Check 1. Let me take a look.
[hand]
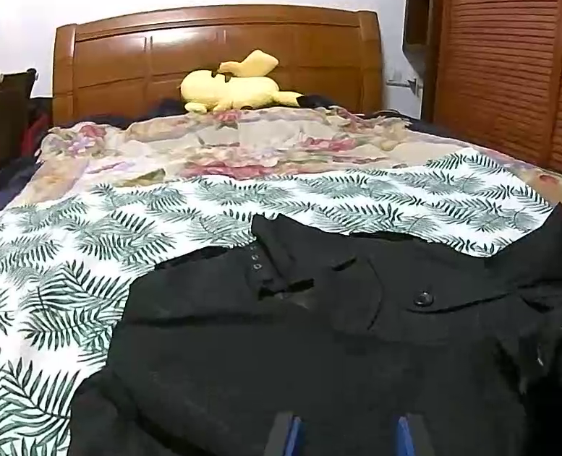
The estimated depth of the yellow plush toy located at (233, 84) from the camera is 169.8 centimeters.
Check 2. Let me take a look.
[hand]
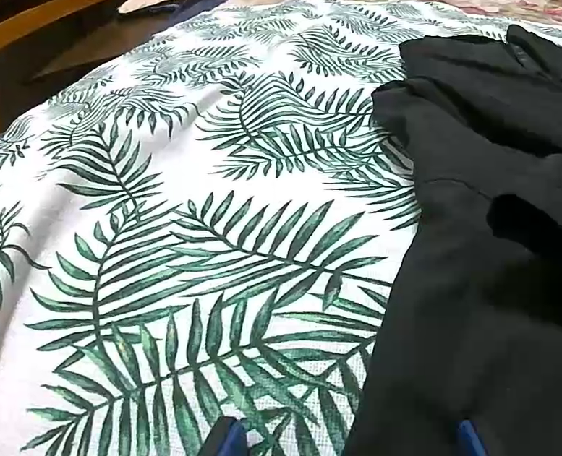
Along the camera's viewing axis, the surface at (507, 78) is 35.8 centimeters out.
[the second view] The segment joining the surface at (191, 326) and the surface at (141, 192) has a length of 13.3 centimeters.
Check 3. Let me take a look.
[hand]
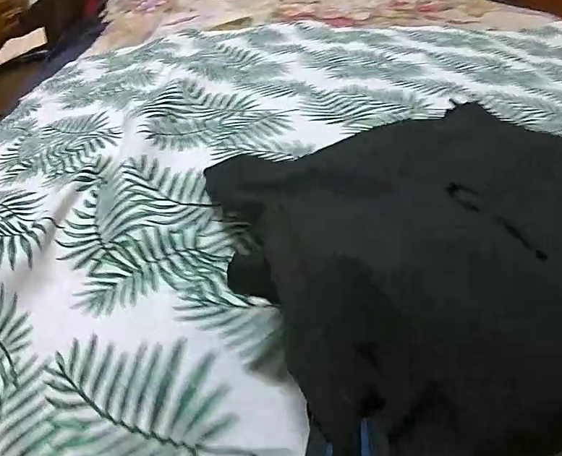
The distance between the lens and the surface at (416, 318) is 13.3 centimeters.
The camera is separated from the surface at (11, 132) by 56.4 centimeters.
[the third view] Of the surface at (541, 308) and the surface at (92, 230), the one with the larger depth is the surface at (92, 230).
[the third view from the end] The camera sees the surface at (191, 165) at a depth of 115.0 centimeters.
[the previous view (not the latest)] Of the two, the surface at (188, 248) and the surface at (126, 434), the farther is the surface at (188, 248).
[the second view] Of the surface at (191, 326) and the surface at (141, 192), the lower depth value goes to the surface at (191, 326).
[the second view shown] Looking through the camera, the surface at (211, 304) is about 16.6 centimeters away.
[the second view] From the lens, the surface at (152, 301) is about 17.5 centimeters away.
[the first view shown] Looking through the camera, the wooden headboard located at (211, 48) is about 178.9 centimeters away.
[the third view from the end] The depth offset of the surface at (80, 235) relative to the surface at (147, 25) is -108.7 centimeters.
